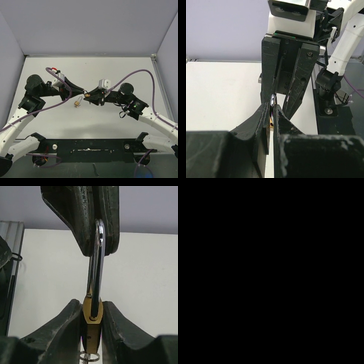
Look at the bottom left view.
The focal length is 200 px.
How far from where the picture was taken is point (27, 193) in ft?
2.142

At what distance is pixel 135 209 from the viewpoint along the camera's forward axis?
73.5 cm

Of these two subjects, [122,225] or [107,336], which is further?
[122,225]

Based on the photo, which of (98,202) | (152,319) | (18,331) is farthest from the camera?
(152,319)

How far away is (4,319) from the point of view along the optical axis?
459mm

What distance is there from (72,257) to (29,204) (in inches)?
9.50

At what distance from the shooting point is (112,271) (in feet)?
1.993

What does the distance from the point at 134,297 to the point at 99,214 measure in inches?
18.55

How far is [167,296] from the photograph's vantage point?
566mm

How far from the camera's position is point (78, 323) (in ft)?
0.311

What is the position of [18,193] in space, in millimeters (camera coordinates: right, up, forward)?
(-227, 263, 650)

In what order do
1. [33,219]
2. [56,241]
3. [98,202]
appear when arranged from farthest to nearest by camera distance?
[33,219], [56,241], [98,202]

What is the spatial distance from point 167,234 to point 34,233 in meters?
0.511

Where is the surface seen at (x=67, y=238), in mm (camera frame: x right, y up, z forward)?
(-74, 127, 690)

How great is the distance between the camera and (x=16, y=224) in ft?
2.306

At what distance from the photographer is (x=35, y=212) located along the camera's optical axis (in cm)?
70.5

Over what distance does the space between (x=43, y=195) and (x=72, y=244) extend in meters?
0.525

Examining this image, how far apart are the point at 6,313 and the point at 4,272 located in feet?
0.409

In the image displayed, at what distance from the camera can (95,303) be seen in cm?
10.9

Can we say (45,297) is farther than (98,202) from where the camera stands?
Yes

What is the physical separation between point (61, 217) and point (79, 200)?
0.035 m

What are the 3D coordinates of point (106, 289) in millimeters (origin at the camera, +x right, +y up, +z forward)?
(50, -41, 557)

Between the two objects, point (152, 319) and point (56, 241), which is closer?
point (152, 319)
